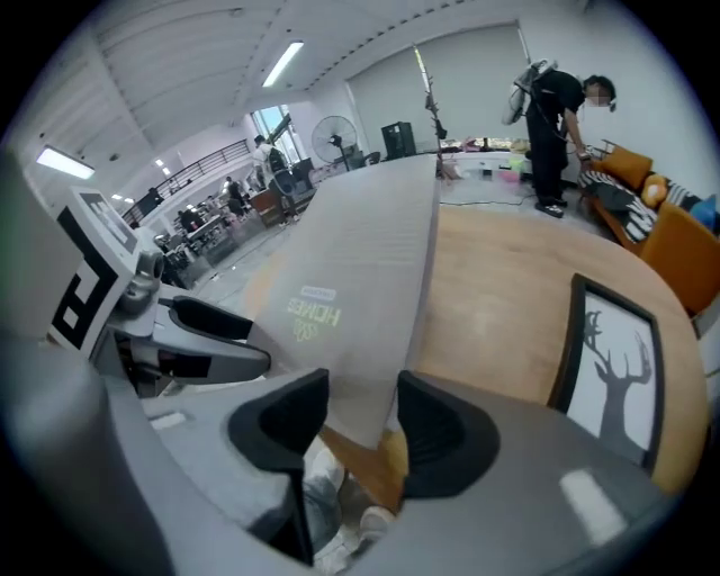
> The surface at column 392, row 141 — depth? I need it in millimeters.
About 2373 millimeters.
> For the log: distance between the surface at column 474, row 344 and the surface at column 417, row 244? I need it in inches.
About 5.7 inches.
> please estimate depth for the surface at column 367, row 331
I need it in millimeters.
About 106 millimeters.
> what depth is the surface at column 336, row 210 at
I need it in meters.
About 0.151 meters.
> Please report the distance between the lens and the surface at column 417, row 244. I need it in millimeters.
About 113 millimeters.
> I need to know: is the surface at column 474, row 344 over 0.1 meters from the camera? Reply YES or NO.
YES.
